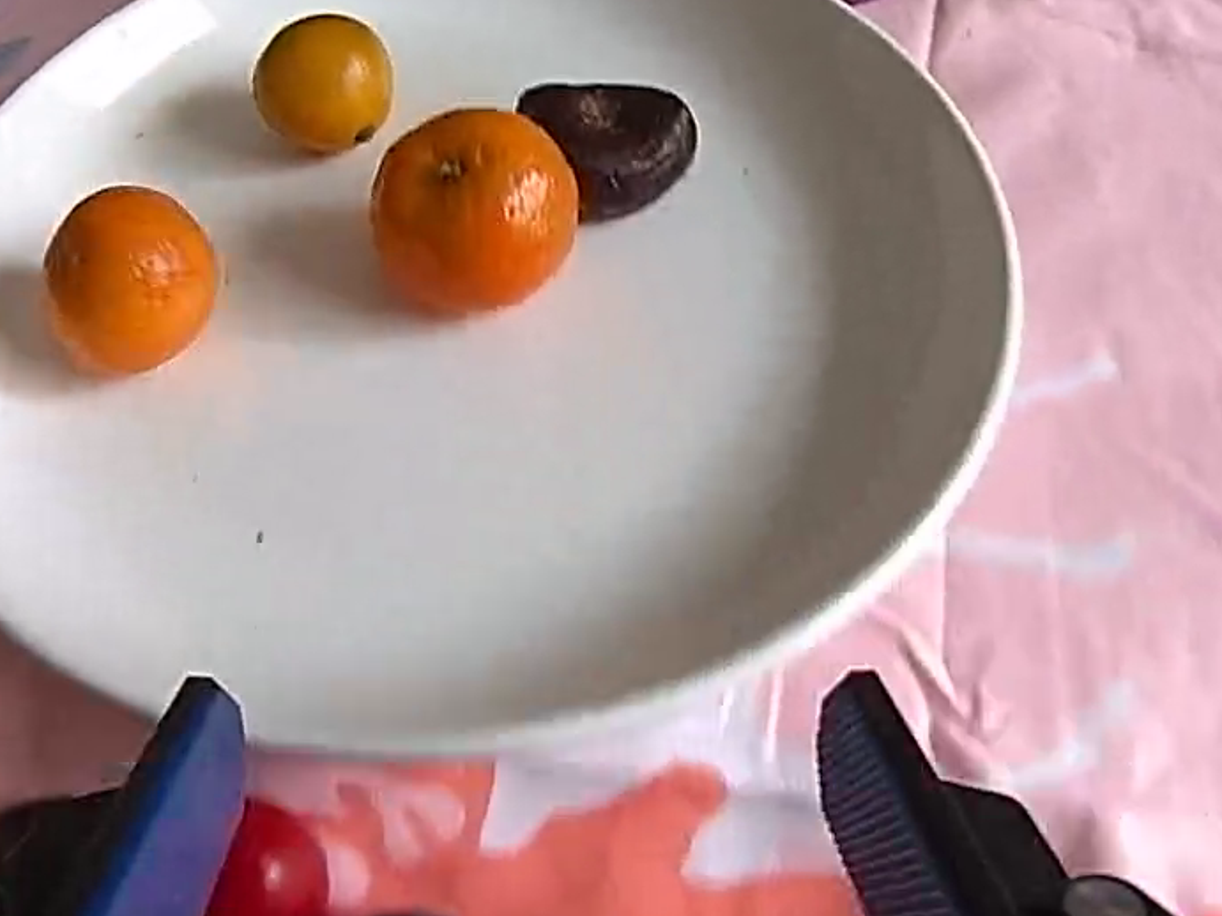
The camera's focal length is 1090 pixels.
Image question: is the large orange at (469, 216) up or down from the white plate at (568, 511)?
up
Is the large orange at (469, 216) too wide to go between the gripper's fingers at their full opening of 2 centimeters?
yes
